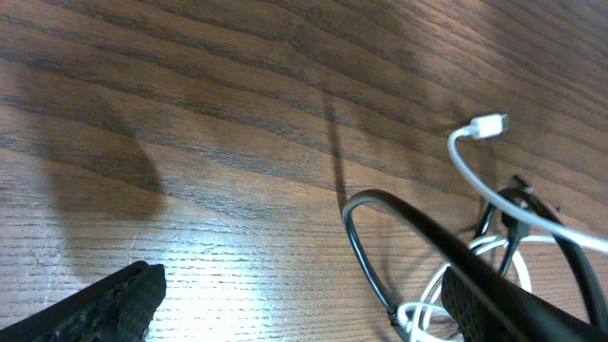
<question>Up or down relative to the camera picture to get the arm pointing at the white plug @ (488, 124)?</question>
<answer>Up, toward the white plug @ (488, 124).</answer>
<question>For the white plug @ (488, 124), what's the left/right correction for the gripper (cm)? No need to be exact.</question>
<answer>9 cm right.</answer>
<question>how far is the white plug @ (488, 124) in front of gripper along the direction its pointing
In cm, please. No need to be exact.</question>
<answer>Estimated 8 cm.</answer>
